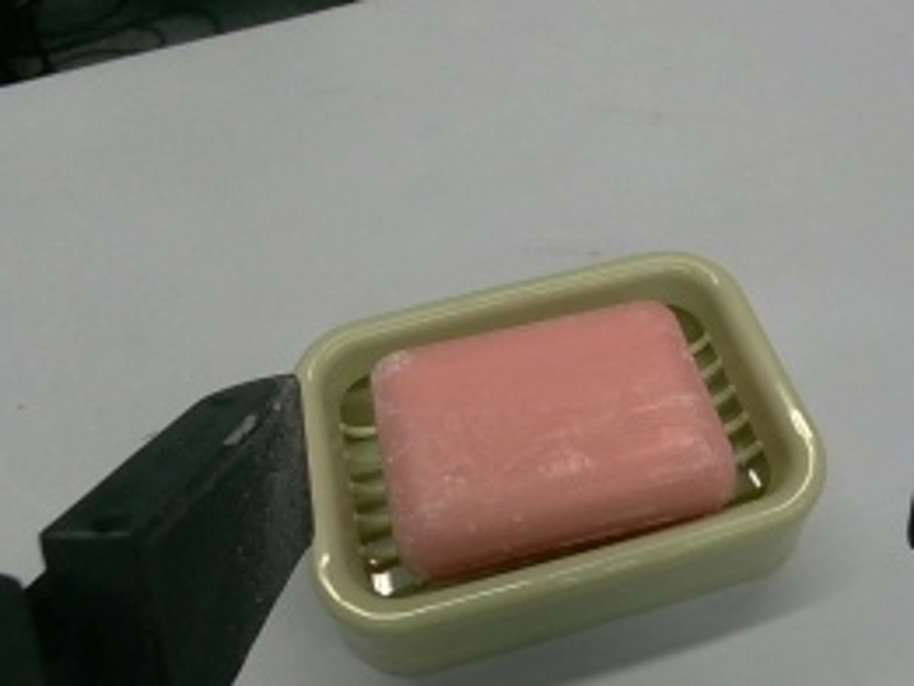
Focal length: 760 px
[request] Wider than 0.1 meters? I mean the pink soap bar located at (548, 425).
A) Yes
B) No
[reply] B
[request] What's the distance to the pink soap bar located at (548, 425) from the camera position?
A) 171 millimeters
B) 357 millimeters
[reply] A
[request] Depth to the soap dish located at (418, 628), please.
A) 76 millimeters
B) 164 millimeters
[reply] B
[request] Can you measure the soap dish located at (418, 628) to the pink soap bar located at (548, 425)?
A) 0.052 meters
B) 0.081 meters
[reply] A
